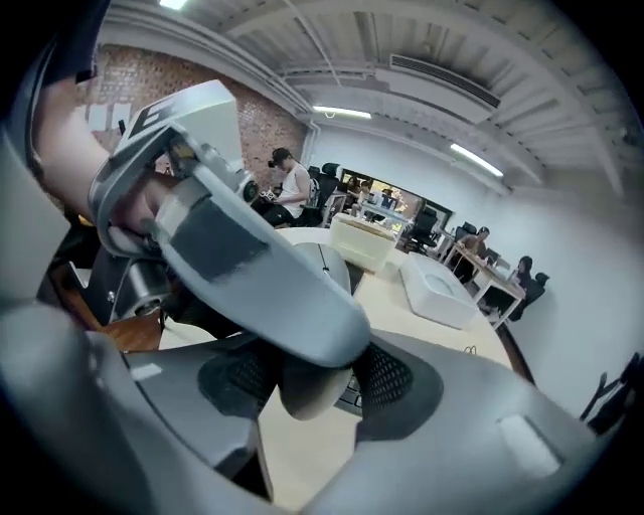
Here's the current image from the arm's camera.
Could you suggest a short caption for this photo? Fisheye view of a gripper in a shared office
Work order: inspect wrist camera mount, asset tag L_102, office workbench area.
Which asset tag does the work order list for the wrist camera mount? The work order lists asset tag L_102.
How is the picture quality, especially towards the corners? It's a wide fisheye shot, somewhat soft, with the corners falling off to black.
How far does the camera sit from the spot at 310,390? 0.059 metres
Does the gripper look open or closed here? It's hard to be sure, because a large grey piece covers the space between the dark padded tips.
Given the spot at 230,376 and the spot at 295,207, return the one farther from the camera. the spot at 295,207
